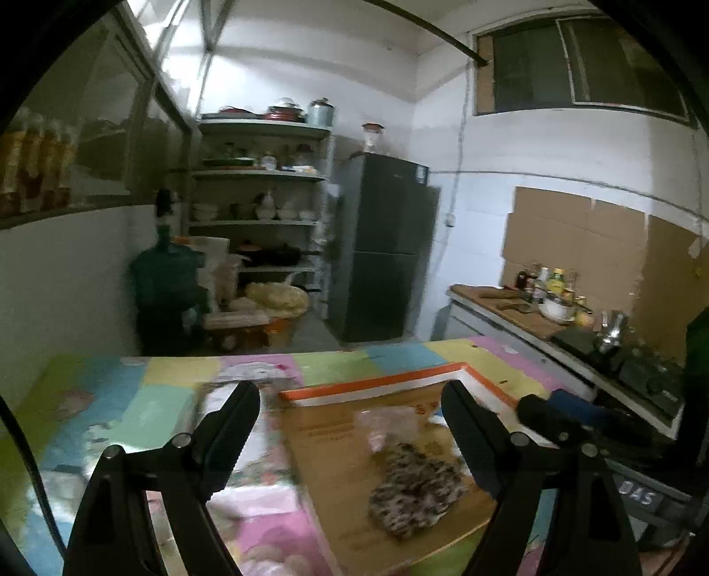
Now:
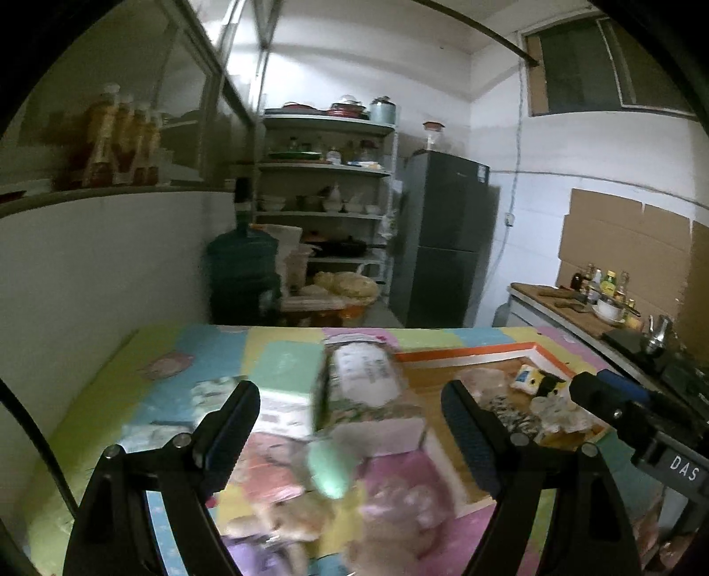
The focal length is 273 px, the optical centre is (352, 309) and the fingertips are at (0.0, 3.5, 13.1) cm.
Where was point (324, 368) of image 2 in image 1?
[194, 417]
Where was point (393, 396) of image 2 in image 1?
[254, 457]
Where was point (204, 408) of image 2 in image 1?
[93, 454]
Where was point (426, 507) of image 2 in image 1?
out of view
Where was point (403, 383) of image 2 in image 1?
[273, 437]
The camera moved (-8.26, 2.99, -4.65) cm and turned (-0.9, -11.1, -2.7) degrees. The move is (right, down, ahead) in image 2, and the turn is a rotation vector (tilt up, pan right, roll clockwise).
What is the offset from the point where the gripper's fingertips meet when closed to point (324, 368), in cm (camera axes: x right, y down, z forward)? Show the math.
Same point in image 1: (194, 417)
Lens distortion: too large to triangulate
Estimated depth ≈ 27.9 cm
Right of the camera ≈ -2.9 cm
Down from the camera ≈ 6.2 cm
Offset = (right, down, depth) - fingertips = (-2.9, 6.2, 27.9) - (0.0, 3.5, 13.1) = (-2.9, 2.7, 14.8) cm
Between the fingers? no
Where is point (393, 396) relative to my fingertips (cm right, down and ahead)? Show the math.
Same point in image 1: (254, 457)
Lens distortion: too large to triangulate
Estimated depth ≈ 24.2 cm
Right of the camera ≈ 3.8 cm
Down from the camera ≈ 8.1 cm
Offset = (right, down, depth) - fingertips = (3.8, 8.1, 24.2) - (0.0, 3.5, 13.1) = (3.8, 4.6, 11.1) cm
Between the fingers? no
